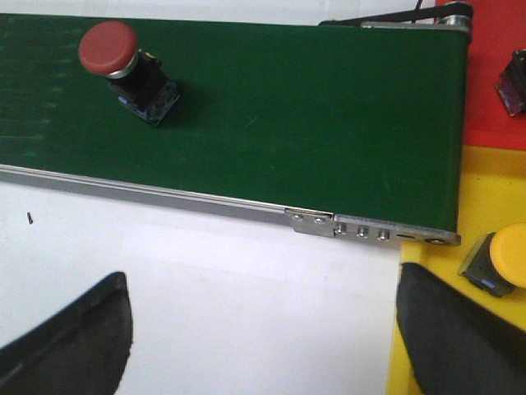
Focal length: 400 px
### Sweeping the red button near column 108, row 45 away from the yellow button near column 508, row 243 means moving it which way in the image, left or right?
left

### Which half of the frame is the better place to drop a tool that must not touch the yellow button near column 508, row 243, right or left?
left

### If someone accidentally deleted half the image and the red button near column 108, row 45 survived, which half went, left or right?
right

